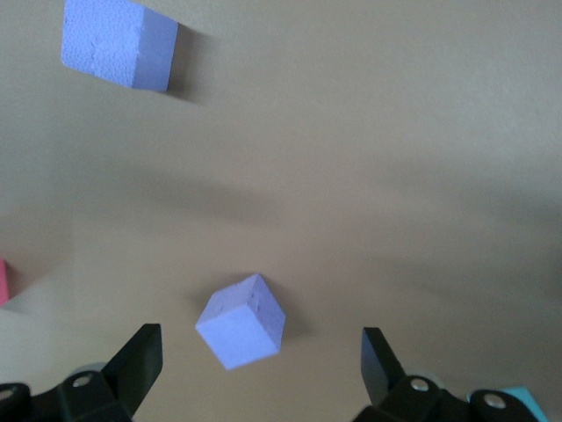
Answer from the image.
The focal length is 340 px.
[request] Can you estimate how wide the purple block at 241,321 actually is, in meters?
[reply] 0.084 m
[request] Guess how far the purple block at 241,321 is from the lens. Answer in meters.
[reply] 0.316 m
